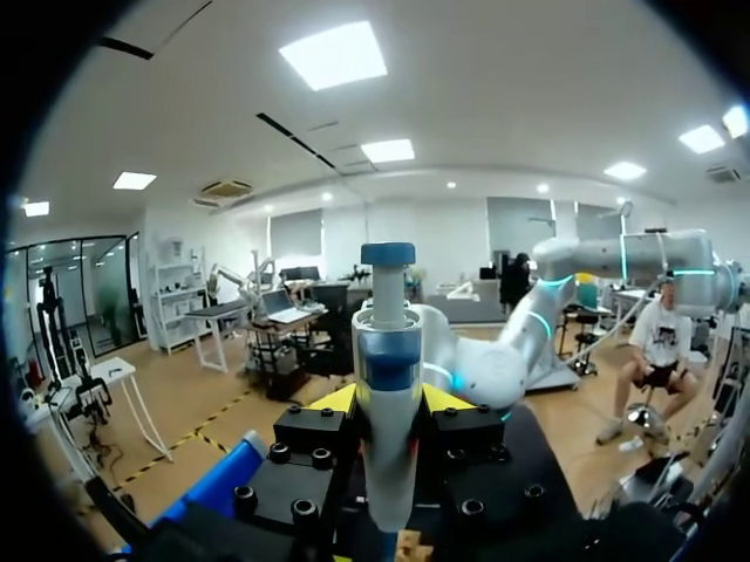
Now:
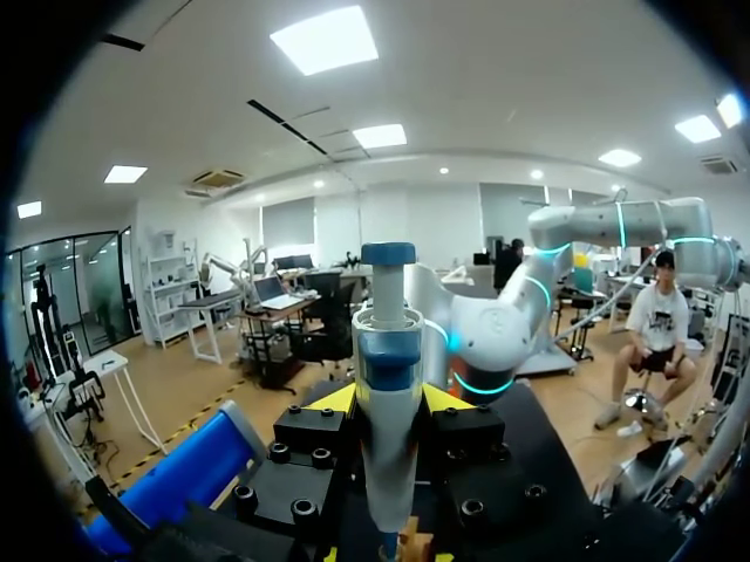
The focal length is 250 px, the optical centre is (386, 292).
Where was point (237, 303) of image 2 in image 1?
[244, 314]
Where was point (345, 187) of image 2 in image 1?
[352, 200]
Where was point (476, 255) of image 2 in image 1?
[482, 270]
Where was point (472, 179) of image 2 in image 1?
[479, 194]
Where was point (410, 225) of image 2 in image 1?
[417, 238]
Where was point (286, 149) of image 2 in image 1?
[295, 162]
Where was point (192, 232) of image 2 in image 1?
[200, 240]
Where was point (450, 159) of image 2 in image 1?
[457, 174]
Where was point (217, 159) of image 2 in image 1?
[226, 171]
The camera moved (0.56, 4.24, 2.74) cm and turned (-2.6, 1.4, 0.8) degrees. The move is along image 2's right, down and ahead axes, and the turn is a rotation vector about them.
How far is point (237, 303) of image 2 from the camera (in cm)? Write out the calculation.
Same point in image 1: (244, 314)
Lens distortion: too large to triangulate
Depth ≈ 400.0 cm
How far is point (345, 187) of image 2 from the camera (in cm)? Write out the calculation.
Same point in image 1: (352, 200)
Lens distortion: too large to triangulate
Depth ≈ 492.7 cm
